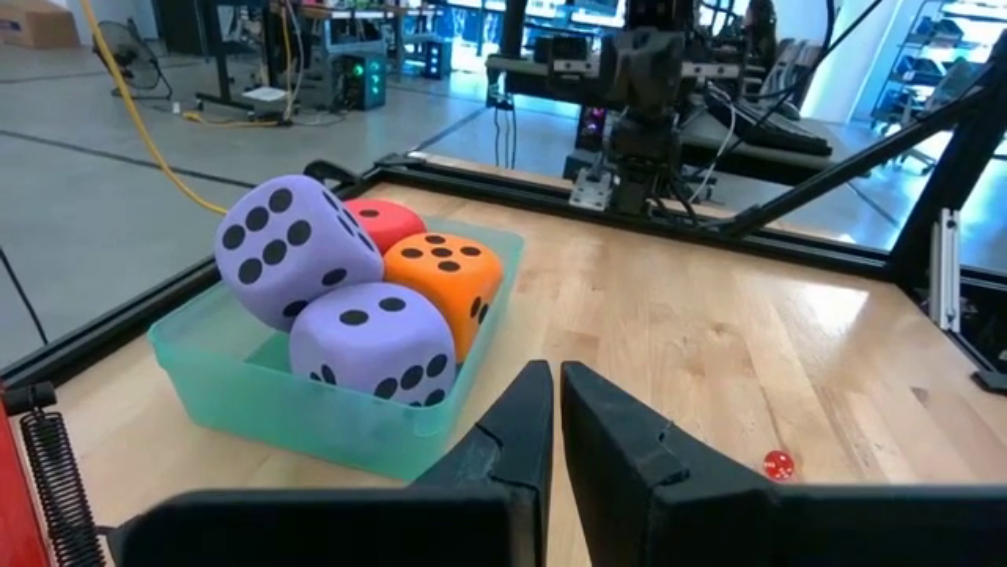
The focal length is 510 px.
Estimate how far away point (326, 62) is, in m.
3.946
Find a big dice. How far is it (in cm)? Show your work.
Location: (442, 265)
Edge pixels: (413, 237), (484, 315)
Size in the image = √((484 − 413)² + (315 − 237)²) = 105 px
True size ≈ 8.6 cm
Distance from the camera = focal length × true size ÷ size in the image = 510 × 8.6 ÷ 105 = 41.8 cm
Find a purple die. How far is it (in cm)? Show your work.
Location: (295, 249)
Edge pixels: (258, 186), (317, 297)
Size in the image = √((317 − 258)² + (297 − 186)²) = 126 px
True size ≈ 8.1 cm
Distance from the camera = focal length × true size ÷ size in the image = 510 × 8.1 ÷ 126 = 32.8 cm
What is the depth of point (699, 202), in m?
1.053
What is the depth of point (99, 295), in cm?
179.1
